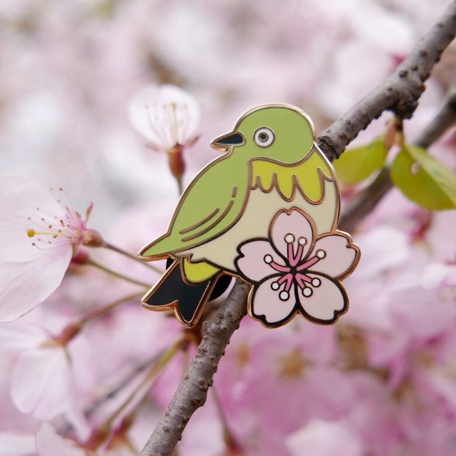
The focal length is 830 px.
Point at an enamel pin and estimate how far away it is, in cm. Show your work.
Pixel: (258, 227)
Edge pixels: (193, 325), (306, 114)
Size in the image = √((306 − 193)² + (325 − 114)²) = 239 px
Real size ≈ 3.3 cm
Distance = focal length × real size / size in the image = 830 × 3.3 / 239 = 11.5 cm
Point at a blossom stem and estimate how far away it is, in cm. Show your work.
Pixel: (89, 317)
Edge pixels: (52, 342), (142, 292)
Size in the image = √((142 − 52)² + (342 − 292)²) = 103 px
Real size ≈ 1.7 cm
Distance = focal length × real size / size in the image = 830 × 1.7 / 103 = 13.7 cm
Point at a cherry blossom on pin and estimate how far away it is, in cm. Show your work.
Pixel: (297, 270)
Edge pixels: (247, 280), (358, 256)
Size in the image = √((358 − 247)² + (280 − 256)²) = 114 px
Real size ≈ 1.6 cm
Distance = focal length × real size / size in the image = 830 × 1.6 / 114 = 11.6 cm
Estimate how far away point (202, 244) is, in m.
0.11
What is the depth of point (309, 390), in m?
0.16
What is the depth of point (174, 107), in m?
0.13
